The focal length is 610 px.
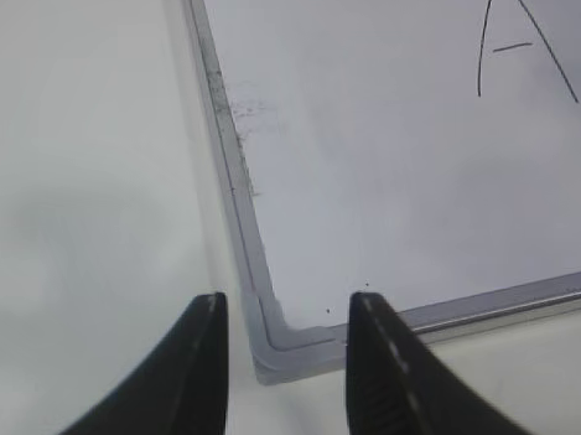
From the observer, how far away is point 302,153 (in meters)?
0.388

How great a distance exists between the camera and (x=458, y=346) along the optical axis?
0.319 m

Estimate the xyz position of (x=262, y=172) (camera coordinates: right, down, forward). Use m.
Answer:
(-0.018, -0.028, 0.380)

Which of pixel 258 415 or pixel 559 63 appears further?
pixel 559 63

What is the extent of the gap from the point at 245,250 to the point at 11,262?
137mm

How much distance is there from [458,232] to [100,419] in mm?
299

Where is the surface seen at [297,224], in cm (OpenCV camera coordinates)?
(0.4, 0.4, 35.7)

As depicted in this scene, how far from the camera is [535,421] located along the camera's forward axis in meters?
0.299

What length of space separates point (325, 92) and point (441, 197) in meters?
0.114

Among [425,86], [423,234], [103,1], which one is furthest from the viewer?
[103,1]

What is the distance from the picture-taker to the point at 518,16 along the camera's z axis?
0.457 metres

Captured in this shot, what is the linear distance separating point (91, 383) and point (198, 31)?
0.895ft

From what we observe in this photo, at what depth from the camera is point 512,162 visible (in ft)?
1.241

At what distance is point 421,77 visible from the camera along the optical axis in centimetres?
42.4

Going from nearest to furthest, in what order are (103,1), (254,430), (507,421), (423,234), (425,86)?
(507,421)
(254,430)
(423,234)
(425,86)
(103,1)

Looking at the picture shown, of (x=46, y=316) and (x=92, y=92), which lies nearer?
(x=46, y=316)

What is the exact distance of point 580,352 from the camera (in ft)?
1.035

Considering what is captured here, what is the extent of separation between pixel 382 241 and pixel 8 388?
211 millimetres

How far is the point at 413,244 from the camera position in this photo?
13.63 inches

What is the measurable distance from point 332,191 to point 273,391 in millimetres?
124

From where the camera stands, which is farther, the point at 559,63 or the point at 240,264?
the point at 559,63

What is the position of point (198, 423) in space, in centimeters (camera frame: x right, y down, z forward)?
(-1.3, 2.9, 8.8)

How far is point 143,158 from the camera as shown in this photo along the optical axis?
15.64 inches
